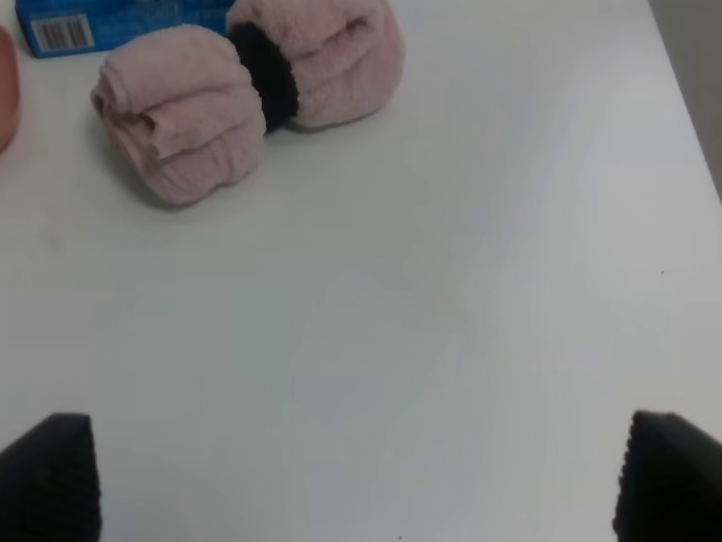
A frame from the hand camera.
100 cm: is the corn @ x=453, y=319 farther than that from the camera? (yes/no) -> The camera can't see the corn from here.
Taking depth into account, what's the distance between the surface at x=341, y=370 and the surface at x=23, y=275? No need to be exact. -> Roughly 19 cm in a straight line.
Locate a pink towel roll and estimate the distance from the camera (cm). -> x=247, y=83, 44 cm
